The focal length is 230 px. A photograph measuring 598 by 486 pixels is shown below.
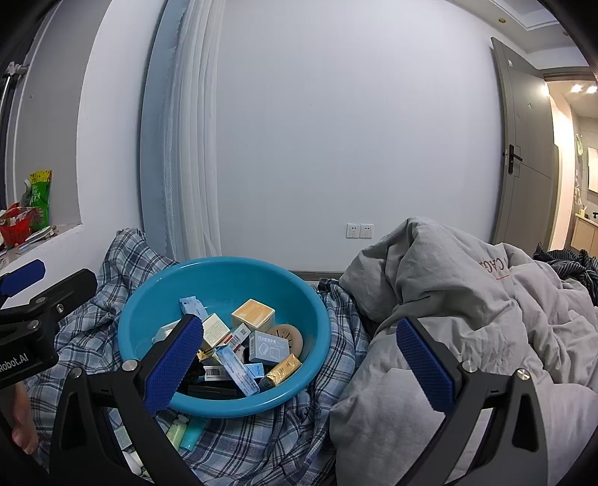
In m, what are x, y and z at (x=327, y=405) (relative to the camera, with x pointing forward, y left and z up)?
(0.236, -0.037, -0.191)

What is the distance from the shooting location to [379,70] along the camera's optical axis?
0.99 metres

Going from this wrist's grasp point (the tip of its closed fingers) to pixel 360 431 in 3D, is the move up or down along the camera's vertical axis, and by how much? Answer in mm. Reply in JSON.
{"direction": "down", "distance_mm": 123}

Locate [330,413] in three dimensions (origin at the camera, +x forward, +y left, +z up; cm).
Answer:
(20.3, -3.6, -17.7)

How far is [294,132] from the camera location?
1.18 m

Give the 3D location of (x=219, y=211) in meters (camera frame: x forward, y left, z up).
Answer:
(1.365, 0.487, 0.248)

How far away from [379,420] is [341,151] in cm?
130.8

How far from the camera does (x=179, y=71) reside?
55.5 cm

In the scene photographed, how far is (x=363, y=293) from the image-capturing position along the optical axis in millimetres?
406

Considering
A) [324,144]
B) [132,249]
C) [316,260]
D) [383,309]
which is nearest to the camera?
[383,309]

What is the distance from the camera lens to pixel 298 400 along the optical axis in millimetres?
269

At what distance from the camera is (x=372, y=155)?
1.23m

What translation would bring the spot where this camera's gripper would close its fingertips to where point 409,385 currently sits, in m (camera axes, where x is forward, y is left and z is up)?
(0.029, -0.096, -0.082)

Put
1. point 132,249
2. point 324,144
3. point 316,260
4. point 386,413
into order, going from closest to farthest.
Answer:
point 386,413 < point 132,249 < point 324,144 < point 316,260

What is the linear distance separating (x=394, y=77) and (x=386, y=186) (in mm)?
718

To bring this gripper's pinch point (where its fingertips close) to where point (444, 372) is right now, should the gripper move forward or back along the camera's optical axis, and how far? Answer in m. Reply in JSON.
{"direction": "back", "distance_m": 0.067}

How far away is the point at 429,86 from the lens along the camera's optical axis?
0.99 metres

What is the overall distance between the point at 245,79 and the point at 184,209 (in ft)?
2.94

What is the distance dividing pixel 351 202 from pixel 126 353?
132.8 centimetres

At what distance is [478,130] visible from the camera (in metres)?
1.07

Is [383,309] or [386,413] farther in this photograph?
[383,309]

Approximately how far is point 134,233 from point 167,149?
0.35 metres

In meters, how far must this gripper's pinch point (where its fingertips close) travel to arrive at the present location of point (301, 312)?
0.28

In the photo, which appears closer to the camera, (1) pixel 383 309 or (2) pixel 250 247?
(1) pixel 383 309

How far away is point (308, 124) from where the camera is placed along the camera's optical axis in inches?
45.80

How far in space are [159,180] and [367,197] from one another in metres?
1.12

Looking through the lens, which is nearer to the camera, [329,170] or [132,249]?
[132,249]
